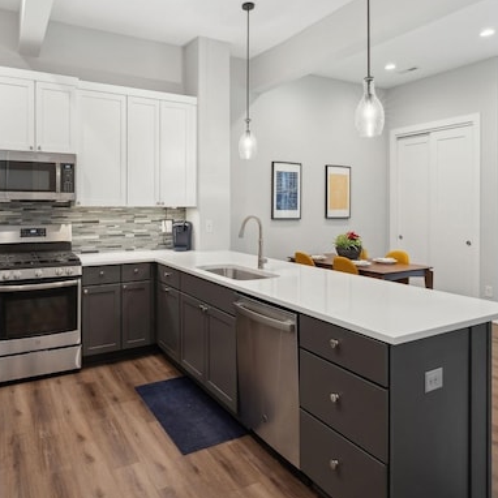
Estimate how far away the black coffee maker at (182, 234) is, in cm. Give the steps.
Opposite edges: (182, 220), (182, 250)
Real size ≈ 31.5 cm
Size in the image = 250 - 220 = 30 px
Focal length ≈ 420 px
Distance = focal length · real size / size in the image = 420 · 31.5 / 30 = 441.0 cm
